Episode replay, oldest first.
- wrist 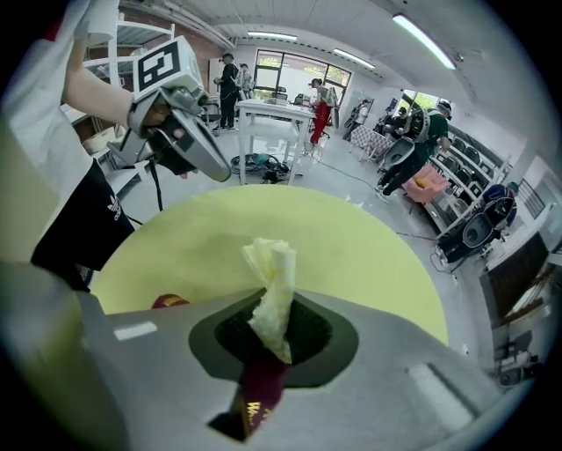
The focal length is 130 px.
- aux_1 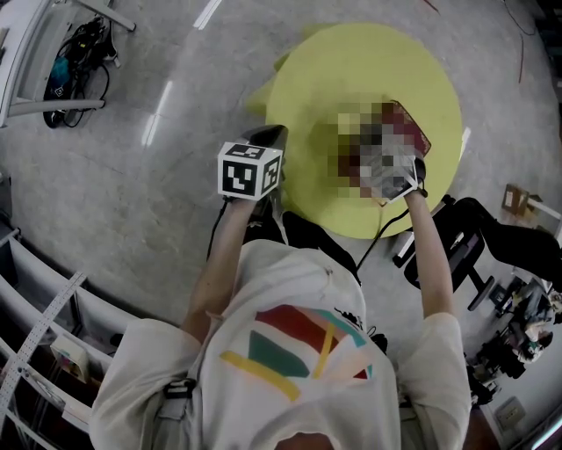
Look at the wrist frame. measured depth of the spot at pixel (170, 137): 10.7 centimeters.
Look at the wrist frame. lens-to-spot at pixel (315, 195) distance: 25.6 centimeters.
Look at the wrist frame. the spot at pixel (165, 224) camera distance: 15.9 centimeters.
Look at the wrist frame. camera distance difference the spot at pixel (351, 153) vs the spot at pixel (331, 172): 83.1 centimeters.
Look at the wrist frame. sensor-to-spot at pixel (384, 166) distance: 246.3 centimeters.
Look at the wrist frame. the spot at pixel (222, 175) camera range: 14.9 centimeters.
